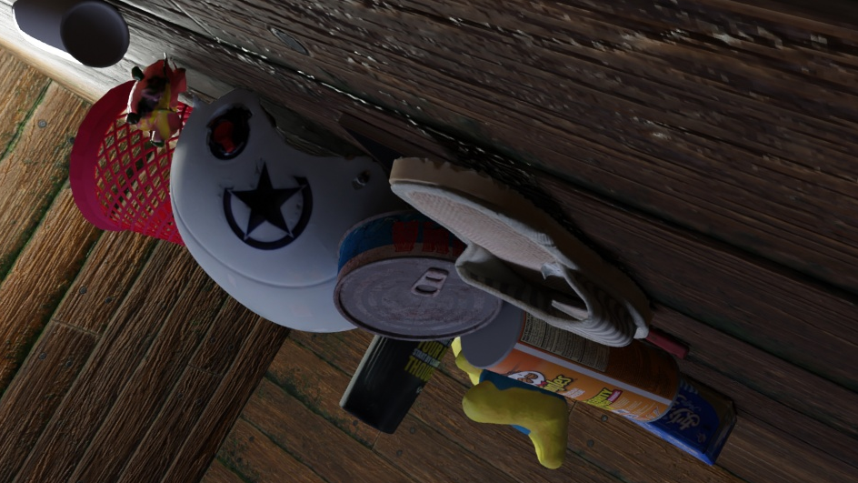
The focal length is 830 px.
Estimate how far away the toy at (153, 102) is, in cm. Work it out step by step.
Opposite edges: (165, 58), (155, 146)
Real size across the line of sight ≈ 8.0 cm
Size in the image = √((165 − 155)² + (146 − 58)²) = 89 px
Depth = focal length × real size ÷ size in the image = 830 × 8.0 ÷ 89 = 74.6 cm
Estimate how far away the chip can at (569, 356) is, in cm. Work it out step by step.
Opposite edges: (462, 335), (672, 403)
Real size across the line of sight ≈ 19.9 cm
Size in the image = √((672 − 462)² + (403 − 335)²) = 221 px
Depth = focal length × real size ÷ size in the image = 830 × 19.9 ÷ 221 = 74.7 cm
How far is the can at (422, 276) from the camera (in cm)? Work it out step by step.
Opposite edges: (333, 301), (501, 301)
Real size across the line of sight ≈ 13.2 cm
Size in the image = 501 − 333 = 168 px
Depth = focal length × real size ÷ size in the image = 830 × 13.2 ÷ 168 = 65.2 cm
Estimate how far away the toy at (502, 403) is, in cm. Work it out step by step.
Opposite edges: (451, 349), (568, 420)
Real size across the line of sight ≈ 16.0 cm
Size in the image = √((568 − 451)² + (420 − 349)²) = 137 px
Depth = focal length × real size ÷ size in the image = 830 × 16.0 ÷ 137 = 96.9 cm
